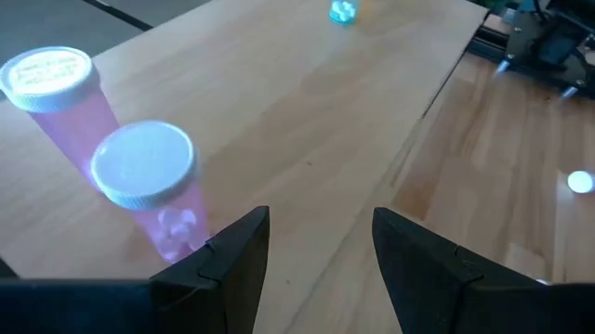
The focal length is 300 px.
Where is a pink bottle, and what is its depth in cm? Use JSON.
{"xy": [50, 75], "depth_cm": 9.5}
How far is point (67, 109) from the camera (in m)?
0.097
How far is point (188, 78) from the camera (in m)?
0.195
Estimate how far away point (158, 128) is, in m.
0.089
